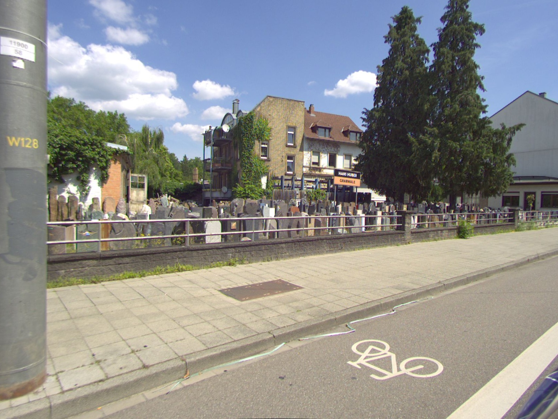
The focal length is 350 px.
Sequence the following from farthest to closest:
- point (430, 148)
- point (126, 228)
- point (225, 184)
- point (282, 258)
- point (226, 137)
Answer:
point (225, 184) > point (226, 137) > point (430, 148) > point (126, 228) > point (282, 258)

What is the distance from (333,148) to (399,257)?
33.6 m

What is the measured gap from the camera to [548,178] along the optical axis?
33774 millimetres

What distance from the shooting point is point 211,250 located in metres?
6.60

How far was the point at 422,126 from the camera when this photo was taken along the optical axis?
986 inches

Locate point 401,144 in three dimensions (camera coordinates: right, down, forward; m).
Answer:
(9.19, -4.72, 25.98)

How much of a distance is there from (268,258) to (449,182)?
19138 mm

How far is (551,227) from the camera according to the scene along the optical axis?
2041 cm

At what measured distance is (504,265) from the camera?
8047mm

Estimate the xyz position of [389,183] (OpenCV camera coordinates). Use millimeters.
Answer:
(8419, -1887, 26430)

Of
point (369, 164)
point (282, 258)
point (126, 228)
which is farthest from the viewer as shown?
point (369, 164)

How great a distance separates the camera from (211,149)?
131 feet

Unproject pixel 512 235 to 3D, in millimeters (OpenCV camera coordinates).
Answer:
(9940, 1062, 14777)

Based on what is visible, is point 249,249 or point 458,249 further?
point 458,249

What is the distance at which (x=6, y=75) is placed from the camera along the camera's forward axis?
236 cm

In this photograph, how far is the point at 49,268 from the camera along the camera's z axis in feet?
16.1

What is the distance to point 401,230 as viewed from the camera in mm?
10947

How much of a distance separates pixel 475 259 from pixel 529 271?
1100mm

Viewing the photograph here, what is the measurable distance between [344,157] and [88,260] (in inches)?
1518

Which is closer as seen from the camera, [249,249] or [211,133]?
[249,249]

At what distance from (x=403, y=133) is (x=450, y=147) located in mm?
4625

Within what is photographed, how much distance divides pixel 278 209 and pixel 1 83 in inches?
523

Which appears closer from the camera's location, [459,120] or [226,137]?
[459,120]
